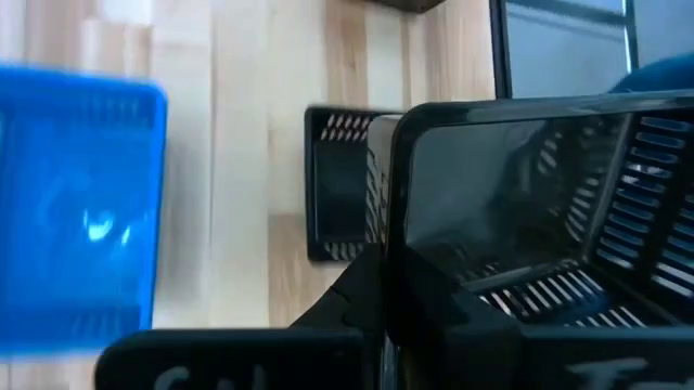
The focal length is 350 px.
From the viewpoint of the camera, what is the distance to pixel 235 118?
28.4 cm

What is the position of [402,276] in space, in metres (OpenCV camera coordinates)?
(0.012, 0.018, 0.083)

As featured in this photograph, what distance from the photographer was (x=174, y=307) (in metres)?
0.259

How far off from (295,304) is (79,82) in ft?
0.679

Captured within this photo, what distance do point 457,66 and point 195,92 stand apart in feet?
0.810

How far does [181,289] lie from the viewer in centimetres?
26.2

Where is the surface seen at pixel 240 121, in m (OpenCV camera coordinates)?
(-0.089, -0.062, 0.284)

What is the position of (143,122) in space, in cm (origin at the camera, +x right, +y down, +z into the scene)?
(-14.7, -5.4, 24.7)

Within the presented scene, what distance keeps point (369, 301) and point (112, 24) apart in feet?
1.004

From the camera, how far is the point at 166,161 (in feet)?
0.871

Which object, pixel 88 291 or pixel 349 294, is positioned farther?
pixel 88 291

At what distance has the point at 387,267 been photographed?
90 millimetres

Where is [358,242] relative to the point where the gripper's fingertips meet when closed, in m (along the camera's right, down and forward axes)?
(-0.003, 0.018, 0.190)

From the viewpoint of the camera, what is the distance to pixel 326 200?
297 mm

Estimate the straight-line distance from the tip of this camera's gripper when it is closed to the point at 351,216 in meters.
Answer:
0.192

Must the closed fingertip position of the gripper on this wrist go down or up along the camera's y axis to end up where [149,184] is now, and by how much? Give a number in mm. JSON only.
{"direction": "up", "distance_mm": 29}

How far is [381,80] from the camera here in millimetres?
326

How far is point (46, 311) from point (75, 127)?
0.125m

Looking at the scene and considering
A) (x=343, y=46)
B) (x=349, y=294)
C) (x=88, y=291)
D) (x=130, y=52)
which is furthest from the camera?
(x=343, y=46)

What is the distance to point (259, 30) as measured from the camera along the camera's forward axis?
295 mm

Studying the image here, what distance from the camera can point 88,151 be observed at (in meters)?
0.247

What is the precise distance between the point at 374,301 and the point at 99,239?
25.3 cm

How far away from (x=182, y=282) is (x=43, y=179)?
116mm

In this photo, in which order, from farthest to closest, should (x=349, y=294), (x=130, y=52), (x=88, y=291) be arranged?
1. (x=130, y=52)
2. (x=88, y=291)
3. (x=349, y=294)

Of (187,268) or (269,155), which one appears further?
(269,155)

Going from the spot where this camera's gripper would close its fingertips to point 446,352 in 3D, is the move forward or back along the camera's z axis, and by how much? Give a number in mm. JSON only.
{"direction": "back", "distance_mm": 53}

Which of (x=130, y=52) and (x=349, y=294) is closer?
(x=349, y=294)
